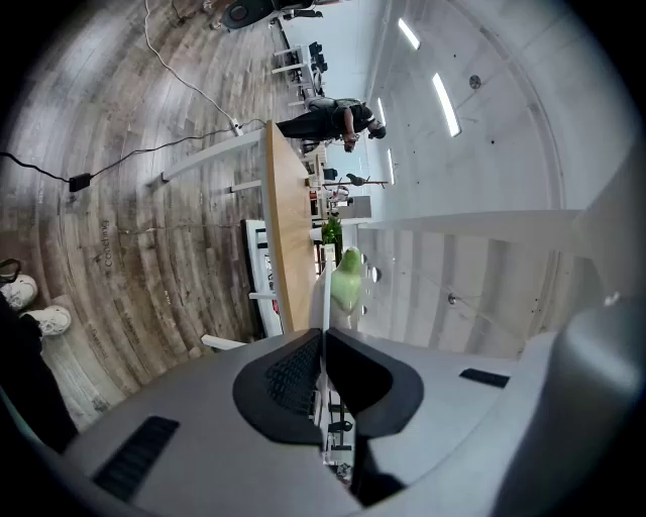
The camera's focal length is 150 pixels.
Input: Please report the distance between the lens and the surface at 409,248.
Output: approximately 498.6 centimeters
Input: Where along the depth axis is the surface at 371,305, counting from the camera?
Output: approximately 690.1 centimeters
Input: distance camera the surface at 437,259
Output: approximately 350.6 centimeters
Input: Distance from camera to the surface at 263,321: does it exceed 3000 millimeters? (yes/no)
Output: no
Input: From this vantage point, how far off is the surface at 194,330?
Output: approximately 79.1 centimeters
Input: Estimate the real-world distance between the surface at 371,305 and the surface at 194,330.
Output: approximately 715.1 centimeters
